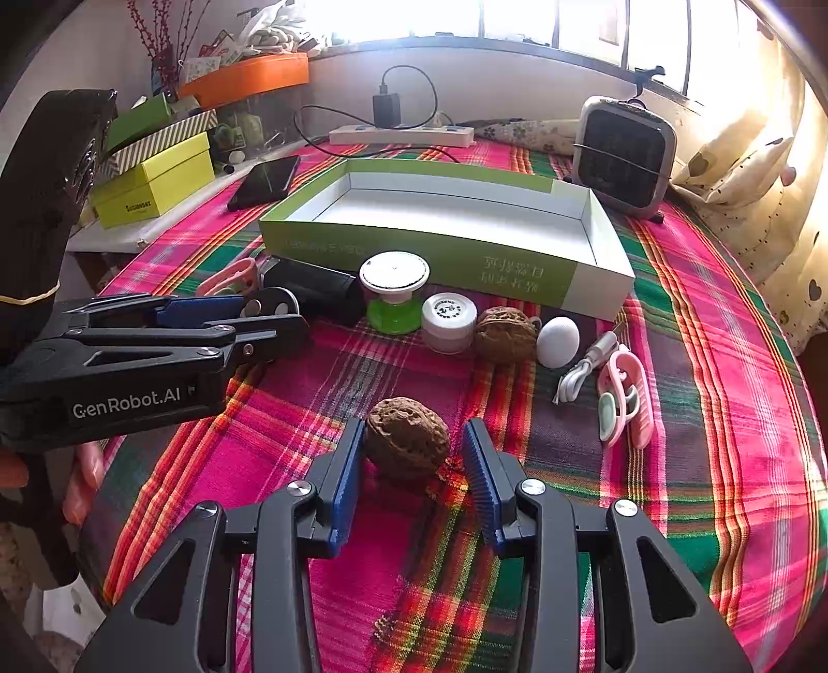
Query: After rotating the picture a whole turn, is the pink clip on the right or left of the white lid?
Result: right
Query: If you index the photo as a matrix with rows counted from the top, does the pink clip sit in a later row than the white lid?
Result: yes
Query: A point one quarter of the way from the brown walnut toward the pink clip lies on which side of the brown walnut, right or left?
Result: right
